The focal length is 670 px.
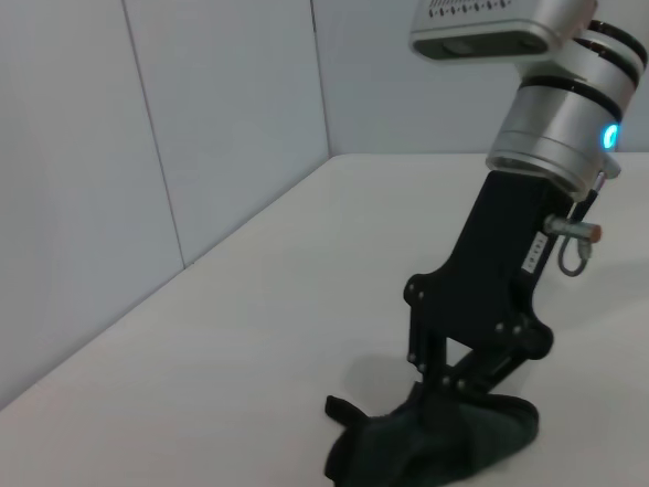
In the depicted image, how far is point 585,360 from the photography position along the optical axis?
0.481 m

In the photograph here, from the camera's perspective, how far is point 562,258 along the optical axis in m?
0.612

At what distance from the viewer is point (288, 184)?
2.903ft

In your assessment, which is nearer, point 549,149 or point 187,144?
point 549,149

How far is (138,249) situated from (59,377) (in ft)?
0.471

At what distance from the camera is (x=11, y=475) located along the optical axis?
42.9 cm

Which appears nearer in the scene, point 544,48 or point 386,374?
point 544,48

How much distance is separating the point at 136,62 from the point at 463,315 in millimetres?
392

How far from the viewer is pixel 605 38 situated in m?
0.355

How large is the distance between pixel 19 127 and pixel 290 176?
17.04 inches

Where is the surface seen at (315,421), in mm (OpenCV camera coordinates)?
(-6, 118, 447)

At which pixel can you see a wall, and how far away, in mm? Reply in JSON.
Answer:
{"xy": [130, 141], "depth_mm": 603}

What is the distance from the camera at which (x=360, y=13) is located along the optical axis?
89.1 cm

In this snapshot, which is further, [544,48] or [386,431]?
[386,431]

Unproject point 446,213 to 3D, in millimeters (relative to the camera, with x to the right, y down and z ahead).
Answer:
(136, -33, 755)

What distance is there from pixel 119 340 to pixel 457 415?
1.049 feet

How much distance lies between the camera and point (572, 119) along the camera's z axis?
357 millimetres

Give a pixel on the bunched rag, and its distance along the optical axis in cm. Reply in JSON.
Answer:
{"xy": [423, 456], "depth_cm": 36.4}

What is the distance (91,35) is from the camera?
550mm
